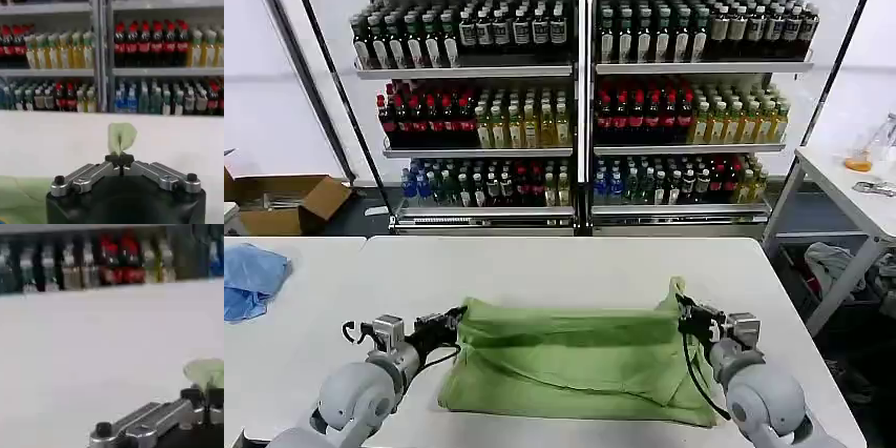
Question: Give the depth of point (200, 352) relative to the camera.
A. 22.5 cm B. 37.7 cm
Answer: B

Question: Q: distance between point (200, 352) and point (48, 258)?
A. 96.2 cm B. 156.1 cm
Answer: A

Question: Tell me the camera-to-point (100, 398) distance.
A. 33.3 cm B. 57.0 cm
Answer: A

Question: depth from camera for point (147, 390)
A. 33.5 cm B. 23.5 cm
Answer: A

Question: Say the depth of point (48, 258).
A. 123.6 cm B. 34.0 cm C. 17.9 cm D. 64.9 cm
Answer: A

